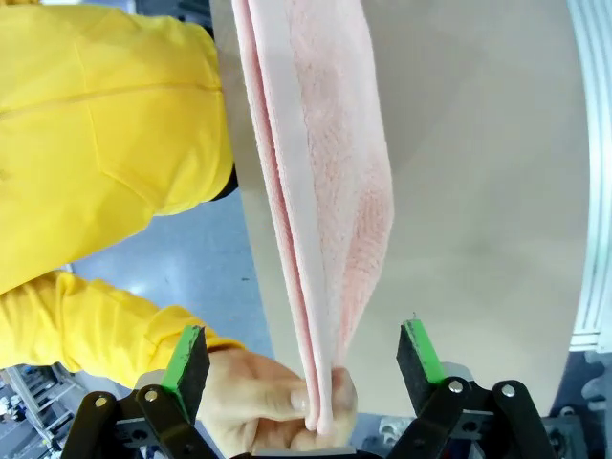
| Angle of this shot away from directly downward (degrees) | 29° |
